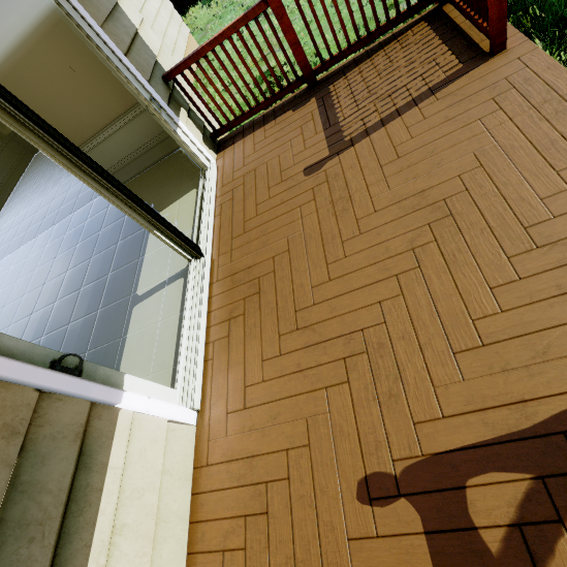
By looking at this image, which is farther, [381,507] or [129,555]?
[129,555]

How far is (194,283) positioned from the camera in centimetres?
294

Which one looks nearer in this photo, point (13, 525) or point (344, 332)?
point (13, 525)

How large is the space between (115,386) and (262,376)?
34.3 inches

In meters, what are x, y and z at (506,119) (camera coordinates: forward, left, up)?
(2.17, -1.49, 1.09)

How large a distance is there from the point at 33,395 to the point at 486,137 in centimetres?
295

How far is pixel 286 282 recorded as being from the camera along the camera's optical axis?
8.10ft

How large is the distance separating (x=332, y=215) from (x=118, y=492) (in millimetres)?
2179

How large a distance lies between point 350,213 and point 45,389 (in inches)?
82.9

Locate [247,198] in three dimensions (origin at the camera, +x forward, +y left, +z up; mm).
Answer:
(3292, 345, 827)

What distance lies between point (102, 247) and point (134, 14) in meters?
2.60

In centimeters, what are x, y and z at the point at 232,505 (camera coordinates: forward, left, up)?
(183, 28, -125)

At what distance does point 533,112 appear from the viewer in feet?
6.87

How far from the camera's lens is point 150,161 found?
195 inches

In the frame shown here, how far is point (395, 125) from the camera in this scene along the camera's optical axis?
2715mm

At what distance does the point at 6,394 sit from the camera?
4.68 feet

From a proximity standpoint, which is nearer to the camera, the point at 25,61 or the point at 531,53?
the point at 531,53

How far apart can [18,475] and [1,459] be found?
0.10 m

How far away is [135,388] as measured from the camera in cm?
207

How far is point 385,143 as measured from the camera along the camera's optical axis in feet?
8.75

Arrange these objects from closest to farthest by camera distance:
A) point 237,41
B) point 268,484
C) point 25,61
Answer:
point 268,484 → point 25,61 → point 237,41

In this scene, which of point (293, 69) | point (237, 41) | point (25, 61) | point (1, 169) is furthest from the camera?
point (1, 169)

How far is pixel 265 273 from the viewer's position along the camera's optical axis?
2.63 metres
